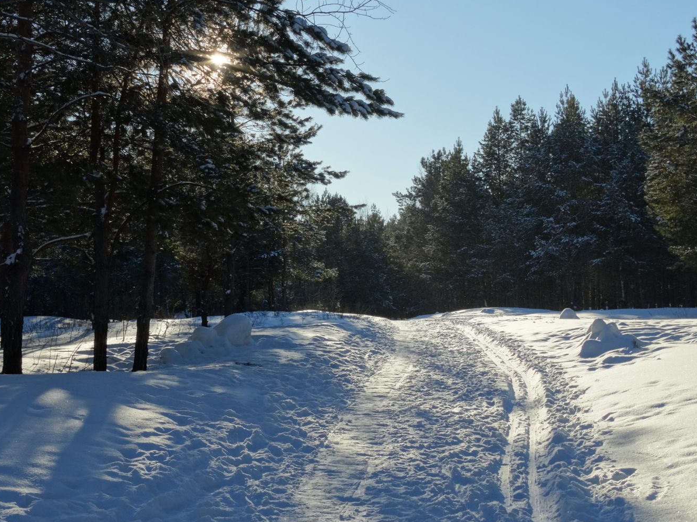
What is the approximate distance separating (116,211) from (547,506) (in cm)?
989

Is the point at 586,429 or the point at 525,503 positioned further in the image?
the point at 586,429

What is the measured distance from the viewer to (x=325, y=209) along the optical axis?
23.1 metres

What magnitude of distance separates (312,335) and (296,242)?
38.5ft

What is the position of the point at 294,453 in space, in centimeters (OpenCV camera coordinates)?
(-61, 215, 565)

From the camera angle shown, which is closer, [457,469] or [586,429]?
[457,469]

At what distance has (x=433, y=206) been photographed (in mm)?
55970

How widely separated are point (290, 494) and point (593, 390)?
5.45 m

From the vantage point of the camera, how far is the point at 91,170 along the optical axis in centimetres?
912

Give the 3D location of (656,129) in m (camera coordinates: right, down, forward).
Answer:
(14.53, -6.23, 23.85)

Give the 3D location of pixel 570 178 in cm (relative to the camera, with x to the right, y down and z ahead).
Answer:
(1676, -626, 3810)

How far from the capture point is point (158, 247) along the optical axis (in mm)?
12849

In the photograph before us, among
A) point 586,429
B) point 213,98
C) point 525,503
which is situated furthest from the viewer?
point 213,98

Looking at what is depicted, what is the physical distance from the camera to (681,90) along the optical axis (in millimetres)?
22192

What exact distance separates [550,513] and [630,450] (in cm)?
168

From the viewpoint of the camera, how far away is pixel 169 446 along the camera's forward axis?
5223 mm

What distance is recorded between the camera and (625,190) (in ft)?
117

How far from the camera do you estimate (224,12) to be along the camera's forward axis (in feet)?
26.7

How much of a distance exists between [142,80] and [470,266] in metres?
42.8

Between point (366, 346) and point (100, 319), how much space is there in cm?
647

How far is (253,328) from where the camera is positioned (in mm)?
15195

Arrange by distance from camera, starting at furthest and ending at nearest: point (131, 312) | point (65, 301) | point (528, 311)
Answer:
point (65, 301), point (131, 312), point (528, 311)
